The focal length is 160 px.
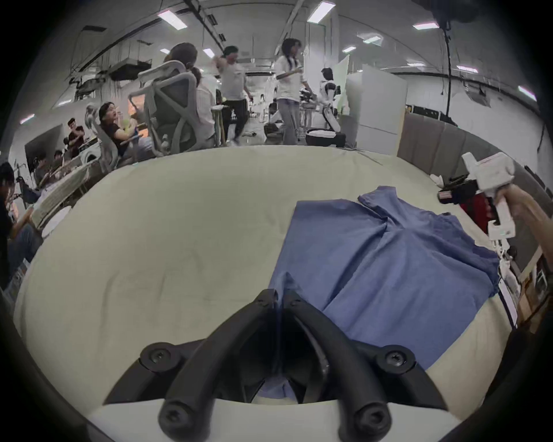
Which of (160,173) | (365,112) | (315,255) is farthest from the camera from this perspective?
(365,112)

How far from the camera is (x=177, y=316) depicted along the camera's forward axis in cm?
15.4

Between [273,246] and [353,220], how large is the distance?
0.557 ft

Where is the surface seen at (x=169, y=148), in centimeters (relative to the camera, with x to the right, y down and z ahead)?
(-75.2, -51.4, 91.9)

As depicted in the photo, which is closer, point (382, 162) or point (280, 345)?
point (280, 345)

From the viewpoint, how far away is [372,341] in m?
0.129

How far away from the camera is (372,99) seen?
6.866 feet

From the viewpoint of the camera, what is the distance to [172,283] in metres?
0.190

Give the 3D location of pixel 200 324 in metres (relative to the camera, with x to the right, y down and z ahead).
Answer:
(-0.087, 0.119, 0.151)

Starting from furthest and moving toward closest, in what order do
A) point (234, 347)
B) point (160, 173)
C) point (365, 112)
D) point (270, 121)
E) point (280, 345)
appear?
1. point (270, 121)
2. point (365, 112)
3. point (160, 173)
4. point (280, 345)
5. point (234, 347)

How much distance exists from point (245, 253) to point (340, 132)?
3145 mm

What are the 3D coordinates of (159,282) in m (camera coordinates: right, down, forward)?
(-0.169, 0.088, 0.187)

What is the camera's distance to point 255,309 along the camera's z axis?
0.274 ft

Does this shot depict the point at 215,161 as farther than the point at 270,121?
No

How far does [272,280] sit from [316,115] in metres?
3.751

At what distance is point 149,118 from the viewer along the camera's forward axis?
742 mm

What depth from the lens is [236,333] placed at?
6.3 centimetres

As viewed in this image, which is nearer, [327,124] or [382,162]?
[382,162]

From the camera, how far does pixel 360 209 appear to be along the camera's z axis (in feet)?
1.094

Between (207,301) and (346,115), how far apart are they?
3811 mm

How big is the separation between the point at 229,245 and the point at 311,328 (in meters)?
0.208

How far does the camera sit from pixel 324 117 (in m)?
2.503

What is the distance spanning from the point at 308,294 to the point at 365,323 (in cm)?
7.9
